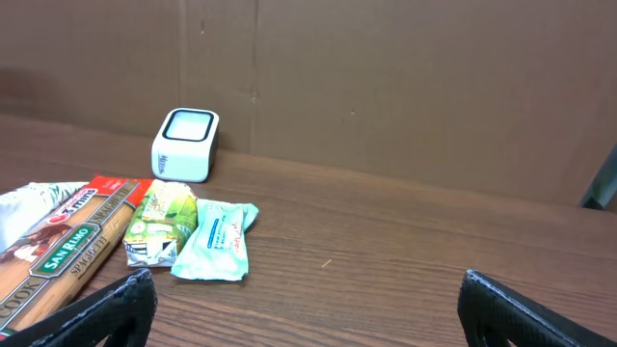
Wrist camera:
The depth gap between the spot at [562, 25] and the farther spot at [566, 164] is 3.6 in.
The camera sees the spot at [381, 136] at a depth of 23.8 in.
The z-distance from the camera to the spot at [252, 133] is 25.0 in.
As far as I can tell, the spot at [270, 195] is 20.0 in from the camera.
The camera sees the spot at [533, 103] at a depth of 21.6 in.
